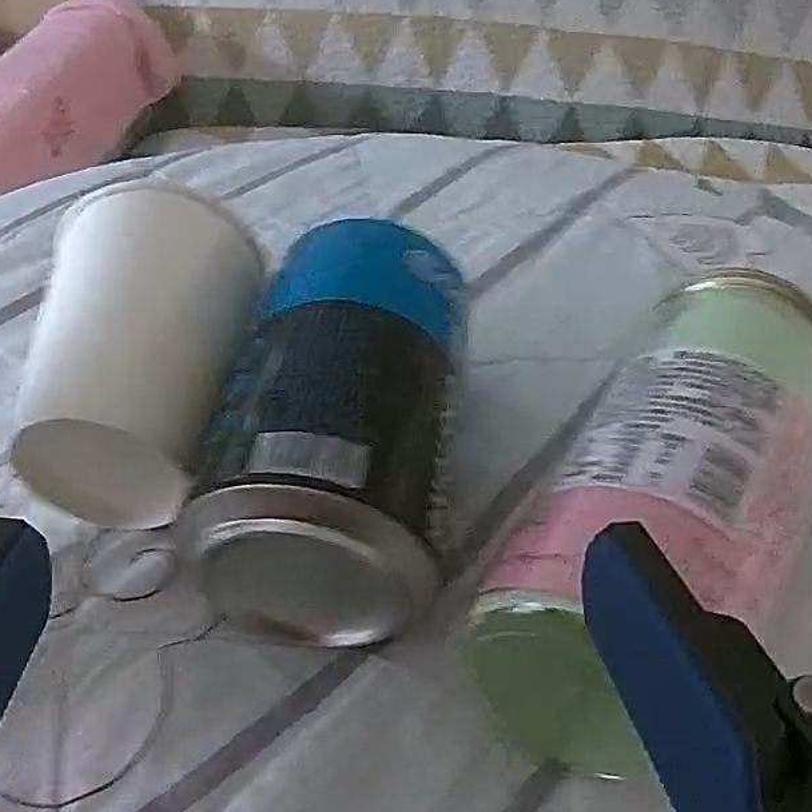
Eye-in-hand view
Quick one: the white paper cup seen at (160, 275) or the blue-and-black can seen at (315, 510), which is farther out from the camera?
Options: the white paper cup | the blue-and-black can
the white paper cup
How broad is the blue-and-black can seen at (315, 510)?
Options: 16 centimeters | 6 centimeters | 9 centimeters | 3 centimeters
6 centimeters
